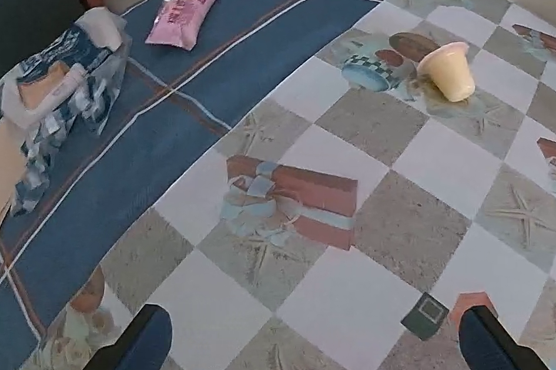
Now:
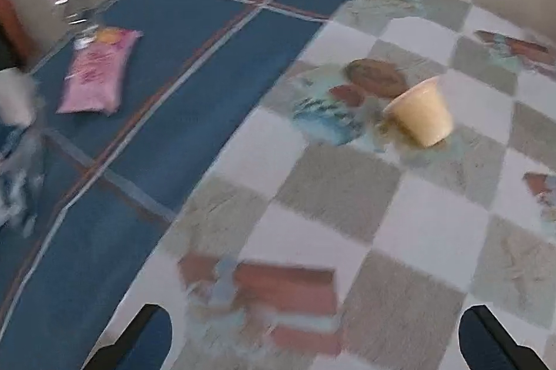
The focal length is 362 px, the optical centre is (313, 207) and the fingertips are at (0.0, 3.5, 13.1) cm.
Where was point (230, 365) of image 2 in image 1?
[253, 243]
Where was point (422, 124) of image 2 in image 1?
[447, 80]
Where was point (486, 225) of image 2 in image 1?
[496, 171]
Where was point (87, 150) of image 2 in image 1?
[161, 77]
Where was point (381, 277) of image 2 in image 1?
[396, 193]
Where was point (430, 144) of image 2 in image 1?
[454, 100]
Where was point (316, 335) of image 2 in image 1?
[332, 230]
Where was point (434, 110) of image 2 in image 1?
[458, 69]
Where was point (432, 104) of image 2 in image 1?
[457, 64]
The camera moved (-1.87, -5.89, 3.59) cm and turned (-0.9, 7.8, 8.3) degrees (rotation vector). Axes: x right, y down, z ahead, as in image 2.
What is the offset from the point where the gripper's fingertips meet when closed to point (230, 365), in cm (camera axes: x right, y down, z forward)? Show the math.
Match in image 1: (253, 243)
Lens distortion: too large to triangulate
Depth by eye ≈ 17.9 cm
Right of the camera ≈ -4.5 cm
Down from the camera ≈ 8.5 cm
From the fingertips = (right, down, depth) - fingertips = (-4.5, 8.5, 17.9) - (0.0, 3.5, 13.1) = (-4.5, 5.0, 4.8) cm
If I closed now, would that point be between the fingertips? no
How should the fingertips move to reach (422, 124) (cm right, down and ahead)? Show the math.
Match in image 1: (447, 80)
Lens distortion: too large to triangulate
Depth by eye ≈ 22.7 cm
Right of the camera ≈ 7.2 cm
Down from the camera ≈ -5.5 cm
From the fingertips = (right, down, depth) - fingertips = (7.2, -5.5, 22.7) - (0.0, 3.5, 13.1) = (7.2, -9.0, 9.6) cm
If I closed now, would that point be between the fingertips? no
